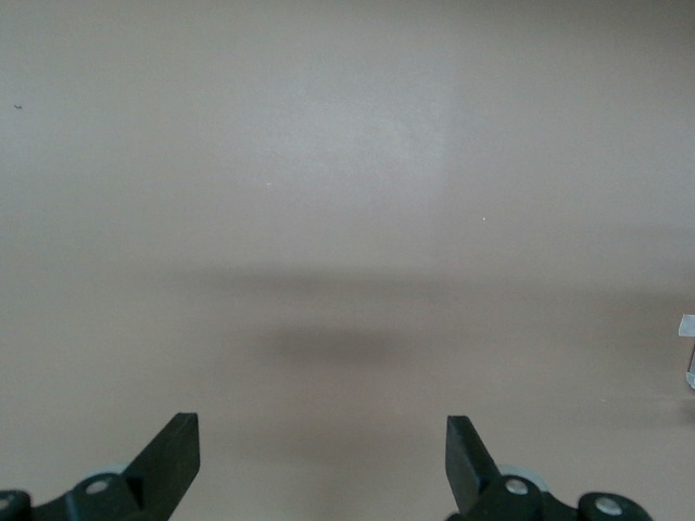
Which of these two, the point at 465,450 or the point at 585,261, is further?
the point at 585,261

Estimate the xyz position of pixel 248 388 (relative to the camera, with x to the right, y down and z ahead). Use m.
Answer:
(-0.141, 0.169, 0.576)

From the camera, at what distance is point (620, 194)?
0.54 m

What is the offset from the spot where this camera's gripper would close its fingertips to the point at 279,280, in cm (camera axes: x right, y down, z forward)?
(-8.3, -4.2, 38.7)

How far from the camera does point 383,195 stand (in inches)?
21.02

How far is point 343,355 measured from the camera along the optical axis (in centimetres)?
57.0

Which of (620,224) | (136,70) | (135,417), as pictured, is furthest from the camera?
(135,417)

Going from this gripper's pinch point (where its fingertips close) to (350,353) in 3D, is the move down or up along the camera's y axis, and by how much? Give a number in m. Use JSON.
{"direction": "down", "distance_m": 0.057}

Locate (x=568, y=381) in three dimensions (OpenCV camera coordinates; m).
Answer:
(0.303, 0.162, 0.581)

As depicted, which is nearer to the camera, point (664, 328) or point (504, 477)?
point (504, 477)

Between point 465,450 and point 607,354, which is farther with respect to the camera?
point 607,354

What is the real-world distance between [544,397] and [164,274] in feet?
1.78

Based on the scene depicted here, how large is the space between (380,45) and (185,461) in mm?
498

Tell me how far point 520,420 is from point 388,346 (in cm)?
21.9

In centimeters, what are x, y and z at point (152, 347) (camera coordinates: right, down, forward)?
(-26.7, 11.2, 56.5)

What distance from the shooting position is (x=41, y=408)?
0.58 meters

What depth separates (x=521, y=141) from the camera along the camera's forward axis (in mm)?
524

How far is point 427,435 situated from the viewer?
59.2cm

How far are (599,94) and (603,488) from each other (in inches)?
21.65

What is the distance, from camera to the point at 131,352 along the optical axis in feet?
1.85

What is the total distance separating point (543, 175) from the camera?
0.53 metres

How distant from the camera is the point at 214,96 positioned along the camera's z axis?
0.51 metres

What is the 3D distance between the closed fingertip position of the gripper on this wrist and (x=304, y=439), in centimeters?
46.8

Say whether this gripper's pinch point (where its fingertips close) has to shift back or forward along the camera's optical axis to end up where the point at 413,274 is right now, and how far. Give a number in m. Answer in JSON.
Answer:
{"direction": "forward", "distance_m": 0.388}

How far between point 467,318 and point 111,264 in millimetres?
474

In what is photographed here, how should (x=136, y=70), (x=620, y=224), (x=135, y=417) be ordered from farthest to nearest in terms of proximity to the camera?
(x=135, y=417) > (x=620, y=224) > (x=136, y=70)
